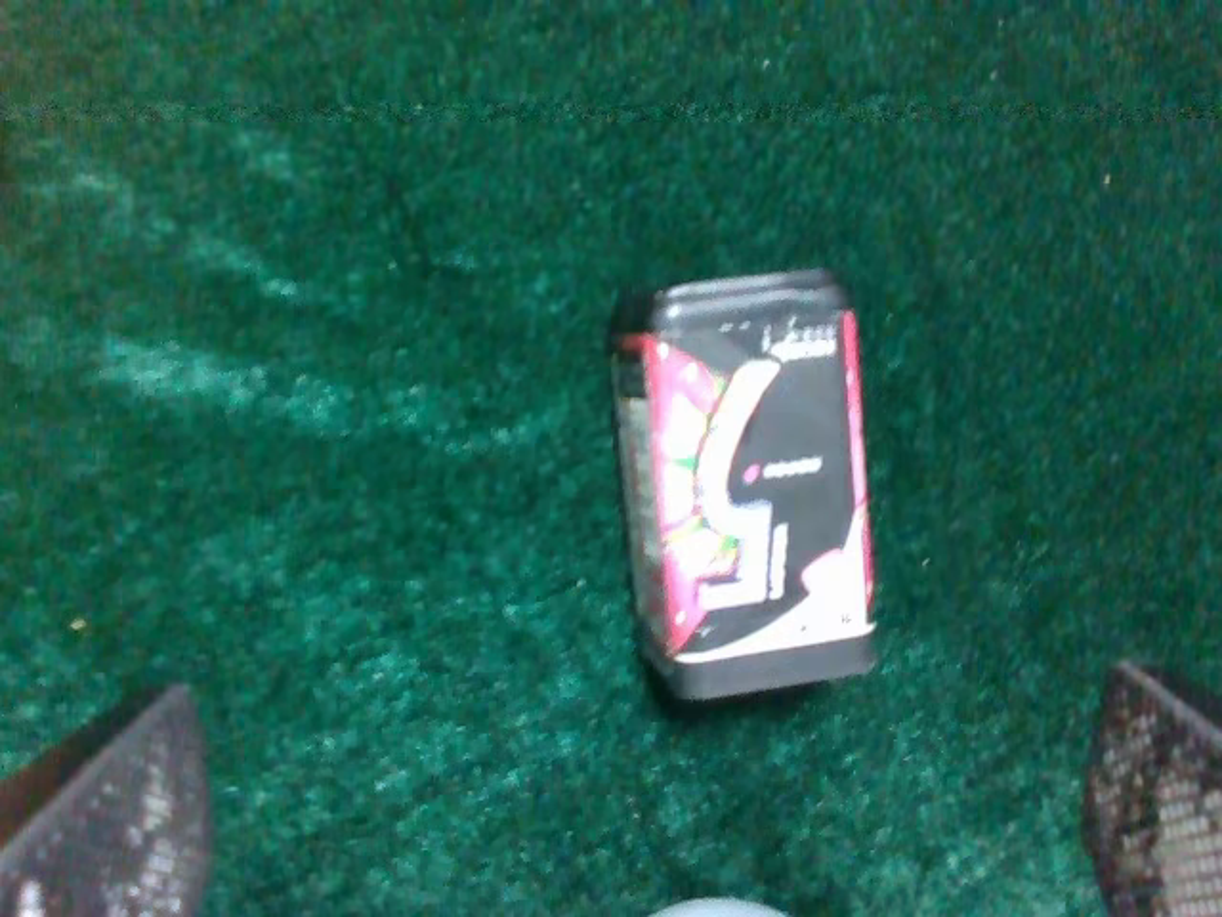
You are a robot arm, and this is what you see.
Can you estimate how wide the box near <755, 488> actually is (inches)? 2.0 inches
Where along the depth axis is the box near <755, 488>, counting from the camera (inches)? 8.5 inches
